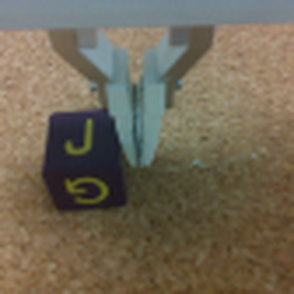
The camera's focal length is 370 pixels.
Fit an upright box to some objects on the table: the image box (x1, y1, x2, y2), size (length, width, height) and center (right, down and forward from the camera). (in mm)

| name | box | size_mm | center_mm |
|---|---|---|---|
| dark purple letter cube | [42, 108, 126, 210] | [36, 34, 35] | [-29, 7, 182] |

